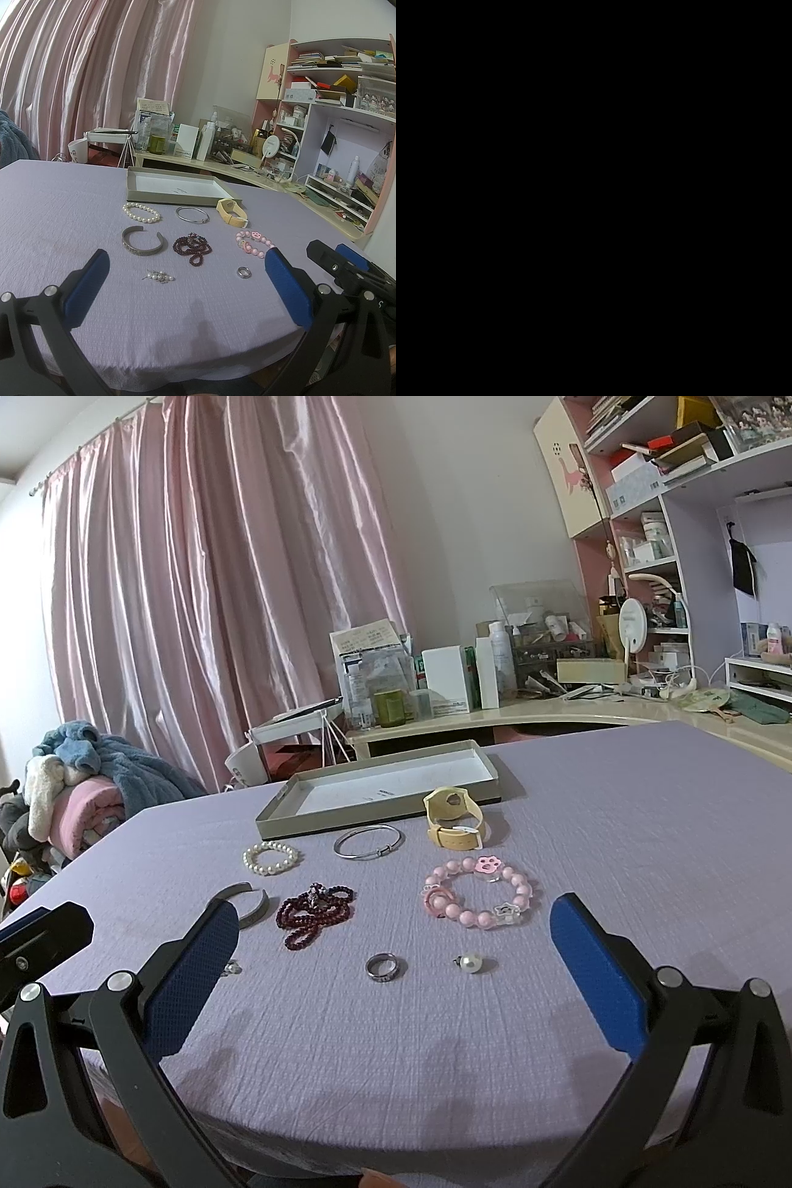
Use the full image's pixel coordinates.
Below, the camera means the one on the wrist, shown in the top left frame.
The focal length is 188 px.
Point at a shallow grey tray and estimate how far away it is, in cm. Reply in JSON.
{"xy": [140, 195], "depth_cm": 40.1}
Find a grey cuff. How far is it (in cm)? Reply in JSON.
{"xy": [142, 245], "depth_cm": 28.0}
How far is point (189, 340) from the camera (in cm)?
15.2
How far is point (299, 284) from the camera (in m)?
0.072
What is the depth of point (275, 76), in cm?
111.3
